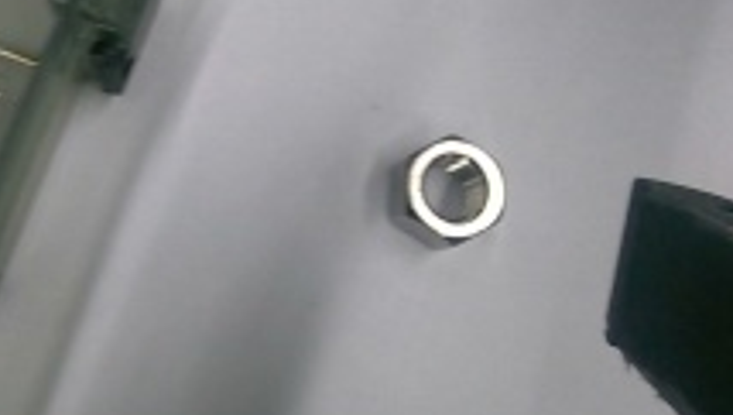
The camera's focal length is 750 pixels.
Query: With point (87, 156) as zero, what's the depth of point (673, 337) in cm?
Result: Roughly -5.8 cm.
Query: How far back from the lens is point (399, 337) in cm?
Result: Roughly 16.4 cm.
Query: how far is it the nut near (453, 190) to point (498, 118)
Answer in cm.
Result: Roughly 2.2 cm.
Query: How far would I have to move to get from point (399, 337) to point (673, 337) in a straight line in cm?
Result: Roughly 7.8 cm.
